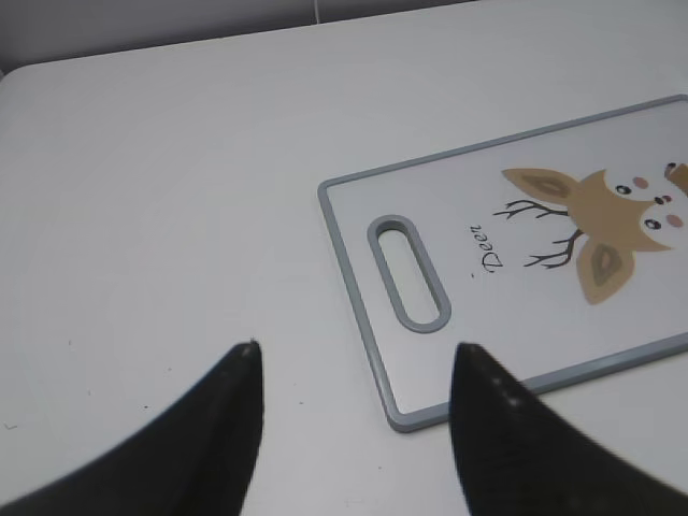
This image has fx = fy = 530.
Of the two, pixel (368, 36) and pixel (650, 440), the farther is pixel (368, 36).
Pixel (454, 481) appears at a camera distance of thirty-one centimetres.
Measured point to point, pixel (2, 390) and pixel (454, 481) are thirty-one centimetres apart.
